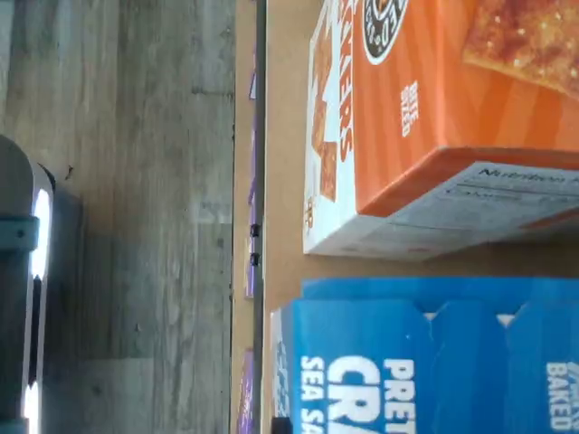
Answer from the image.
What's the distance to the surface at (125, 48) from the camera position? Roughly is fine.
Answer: About 108cm
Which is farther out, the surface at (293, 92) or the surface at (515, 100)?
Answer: The surface at (293, 92)
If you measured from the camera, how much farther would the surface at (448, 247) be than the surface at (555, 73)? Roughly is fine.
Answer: About 13cm
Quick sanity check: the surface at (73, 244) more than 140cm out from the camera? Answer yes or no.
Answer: No
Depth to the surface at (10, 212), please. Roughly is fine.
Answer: About 67cm
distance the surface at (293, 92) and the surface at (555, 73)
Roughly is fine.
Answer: About 23cm
